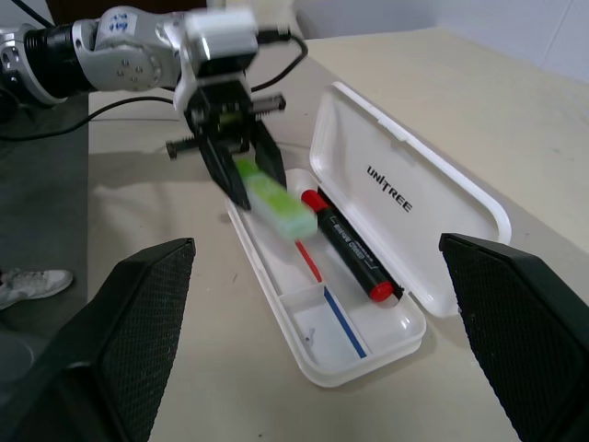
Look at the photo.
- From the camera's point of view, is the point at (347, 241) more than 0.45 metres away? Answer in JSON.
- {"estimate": false}
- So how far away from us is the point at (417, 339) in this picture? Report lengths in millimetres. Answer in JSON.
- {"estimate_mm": 238}
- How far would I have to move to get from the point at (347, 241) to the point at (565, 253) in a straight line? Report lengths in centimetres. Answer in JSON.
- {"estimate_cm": 21.3}
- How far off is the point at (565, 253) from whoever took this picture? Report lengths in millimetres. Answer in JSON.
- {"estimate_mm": 329}
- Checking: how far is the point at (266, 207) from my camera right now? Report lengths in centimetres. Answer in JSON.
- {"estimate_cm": 26.3}
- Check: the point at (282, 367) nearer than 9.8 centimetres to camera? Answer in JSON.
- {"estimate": false}
